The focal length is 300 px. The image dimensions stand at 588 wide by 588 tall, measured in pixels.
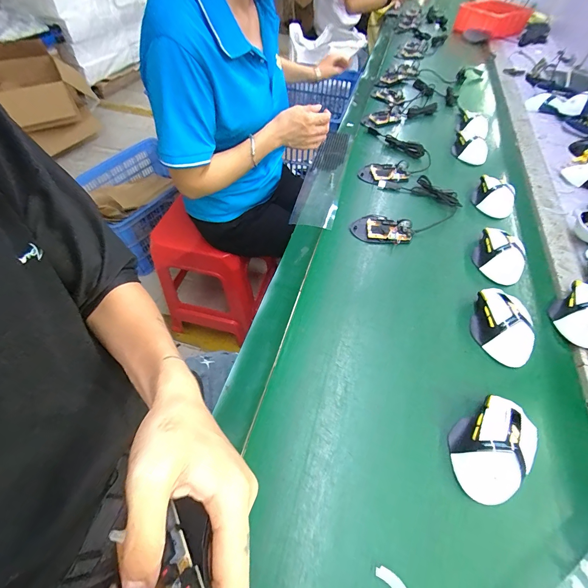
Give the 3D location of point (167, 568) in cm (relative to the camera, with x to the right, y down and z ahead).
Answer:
(-6.7, 14.6, 16.0)

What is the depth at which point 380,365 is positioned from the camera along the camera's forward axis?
410mm

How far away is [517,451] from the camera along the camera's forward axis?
1.039 ft

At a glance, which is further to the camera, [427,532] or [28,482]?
[427,532]

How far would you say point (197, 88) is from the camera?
1.650ft

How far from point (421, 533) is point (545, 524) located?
0.140 metres

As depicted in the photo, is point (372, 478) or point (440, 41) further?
point (440, 41)

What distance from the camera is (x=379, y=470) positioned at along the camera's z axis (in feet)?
1.098

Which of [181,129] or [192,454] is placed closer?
[192,454]

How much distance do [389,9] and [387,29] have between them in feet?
0.609

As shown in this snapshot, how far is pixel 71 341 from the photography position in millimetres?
263

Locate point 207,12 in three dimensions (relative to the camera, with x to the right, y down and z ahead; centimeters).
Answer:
(-13.5, -44.1, 47.1)

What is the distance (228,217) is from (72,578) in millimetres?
665

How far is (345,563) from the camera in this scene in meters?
0.289

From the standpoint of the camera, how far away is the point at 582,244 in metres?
0.539

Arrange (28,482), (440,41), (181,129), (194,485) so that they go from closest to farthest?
1. (194,485)
2. (28,482)
3. (181,129)
4. (440,41)

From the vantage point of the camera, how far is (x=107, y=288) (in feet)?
1.053

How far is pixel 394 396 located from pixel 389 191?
1.418 feet

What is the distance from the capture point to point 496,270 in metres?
0.495

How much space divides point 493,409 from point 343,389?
0.173 m

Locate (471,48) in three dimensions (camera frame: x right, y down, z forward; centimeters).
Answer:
(69.8, -96.3, 117.8)

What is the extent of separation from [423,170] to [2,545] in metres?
0.788

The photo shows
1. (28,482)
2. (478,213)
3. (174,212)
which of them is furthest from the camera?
(174,212)
